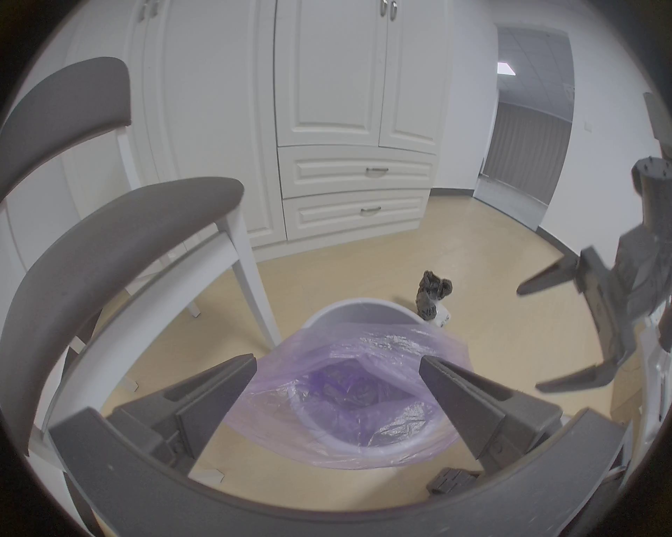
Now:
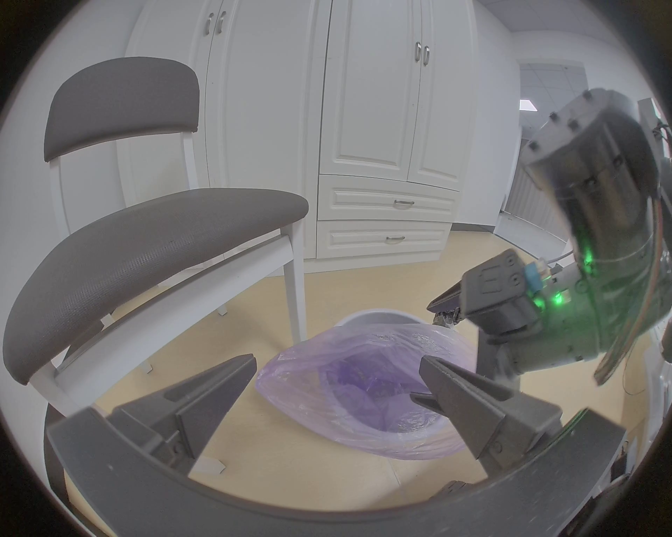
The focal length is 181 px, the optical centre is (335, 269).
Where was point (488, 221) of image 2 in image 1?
[467, 184]
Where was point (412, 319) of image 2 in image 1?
[390, 308]
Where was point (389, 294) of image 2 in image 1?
[369, 270]
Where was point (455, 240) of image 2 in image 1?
[434, 206]
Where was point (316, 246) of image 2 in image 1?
[285, 227]
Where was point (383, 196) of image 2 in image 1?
[353, 164]
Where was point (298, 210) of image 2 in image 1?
[228, 202]
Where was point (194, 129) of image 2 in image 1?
[128, 123]
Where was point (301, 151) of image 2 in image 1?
[254, 124]
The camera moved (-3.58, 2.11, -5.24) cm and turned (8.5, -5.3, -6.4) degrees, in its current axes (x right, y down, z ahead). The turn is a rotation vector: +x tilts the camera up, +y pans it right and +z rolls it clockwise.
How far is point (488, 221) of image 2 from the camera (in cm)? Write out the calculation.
Match in image 1: (467, 184)
Lens distortion: too large to triangulate
Depth by eye: about 180.7 cm
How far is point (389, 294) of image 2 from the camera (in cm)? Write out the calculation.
Match in image 1: (369, 270)
Lens distortion: small
Corrected for the turn = (369, 270) rotated by (-8.5, 5.3, 6.4) degrees = (385, 302)
Disparity in y = 302 - 294 = 8 px, too small to triangulate
Depth by eye: about 76.5 cm
